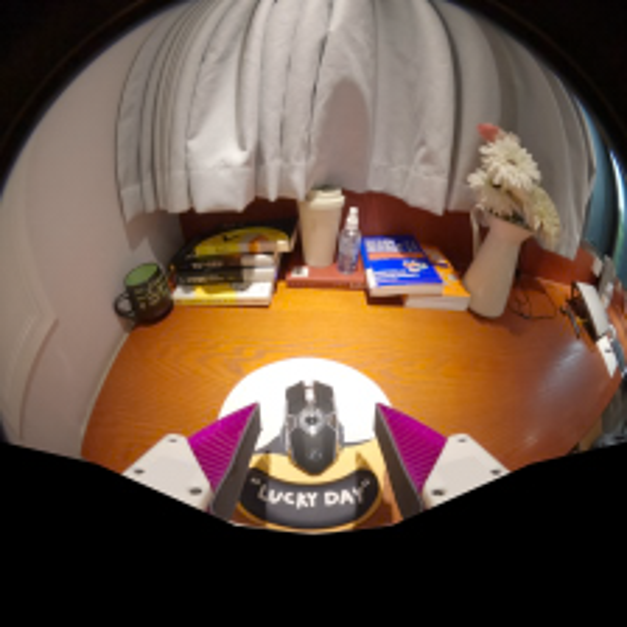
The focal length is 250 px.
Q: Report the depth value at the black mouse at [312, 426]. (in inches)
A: Roughly 9.8 inches.
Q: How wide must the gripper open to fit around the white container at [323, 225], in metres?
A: Roughly 0.071 metres.
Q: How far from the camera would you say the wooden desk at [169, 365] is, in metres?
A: Roughly 0.351 metres.
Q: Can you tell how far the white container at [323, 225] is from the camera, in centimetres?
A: Roughly 45.2 centimetres.
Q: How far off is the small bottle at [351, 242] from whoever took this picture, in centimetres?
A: Roughly 45.3 centimetres.
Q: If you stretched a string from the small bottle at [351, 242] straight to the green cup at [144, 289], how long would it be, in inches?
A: Roughly 15.9 inches.
